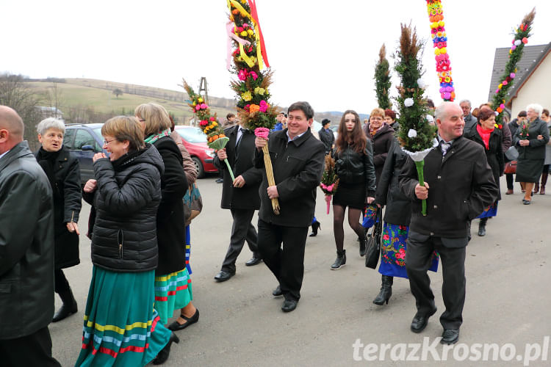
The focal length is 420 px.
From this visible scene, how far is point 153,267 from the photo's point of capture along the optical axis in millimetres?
3014

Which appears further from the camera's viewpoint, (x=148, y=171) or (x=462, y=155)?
(x=462, y=155)

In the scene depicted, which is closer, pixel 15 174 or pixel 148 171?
pixel 15 174

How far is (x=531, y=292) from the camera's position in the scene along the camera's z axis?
4605 mm

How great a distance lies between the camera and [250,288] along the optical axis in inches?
191

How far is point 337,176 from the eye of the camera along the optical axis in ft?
18.5

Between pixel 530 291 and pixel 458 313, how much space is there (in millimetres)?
1660

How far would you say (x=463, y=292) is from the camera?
3.56 m

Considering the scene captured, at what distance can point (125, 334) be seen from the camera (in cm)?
296

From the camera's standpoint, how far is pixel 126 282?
2914 mm

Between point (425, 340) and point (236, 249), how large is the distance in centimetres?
241

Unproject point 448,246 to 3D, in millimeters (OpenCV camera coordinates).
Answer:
(1435, 521, 3486)

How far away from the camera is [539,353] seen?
336 centimetres

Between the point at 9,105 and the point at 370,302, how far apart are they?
50.4 feet

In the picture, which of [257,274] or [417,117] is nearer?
[417,117]

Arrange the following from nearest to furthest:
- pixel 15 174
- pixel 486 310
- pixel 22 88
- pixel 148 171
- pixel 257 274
pixel 15 174 < pixel 148 171 < pixel 486 310 < pixel 257 274 < pixel 22 88

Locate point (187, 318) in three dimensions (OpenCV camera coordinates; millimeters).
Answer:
(-821, 1261, 3932)

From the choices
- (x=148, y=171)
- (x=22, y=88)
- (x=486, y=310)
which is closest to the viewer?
(x=148, y=171)

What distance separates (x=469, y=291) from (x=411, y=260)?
4.79 feet

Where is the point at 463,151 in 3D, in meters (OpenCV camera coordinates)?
(1.55, -0.26, 3.45)

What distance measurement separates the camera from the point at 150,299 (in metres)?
3.06

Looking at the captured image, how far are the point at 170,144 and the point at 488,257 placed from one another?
15.7 feet

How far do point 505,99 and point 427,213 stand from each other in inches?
208
